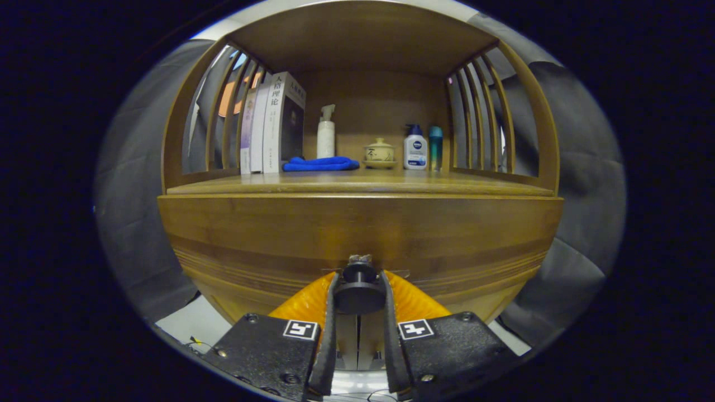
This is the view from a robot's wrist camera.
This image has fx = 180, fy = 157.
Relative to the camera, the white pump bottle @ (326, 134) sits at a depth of 41.0 centimetres.
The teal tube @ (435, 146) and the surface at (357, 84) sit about 31.0 centimetres from each other.
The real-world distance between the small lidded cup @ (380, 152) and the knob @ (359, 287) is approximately 34.9 centimetres.
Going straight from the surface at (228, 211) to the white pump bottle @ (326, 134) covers 34.6 centimetres.
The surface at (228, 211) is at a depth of 13.4 centimetres.
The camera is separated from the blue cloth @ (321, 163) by 33.5 centimetres.
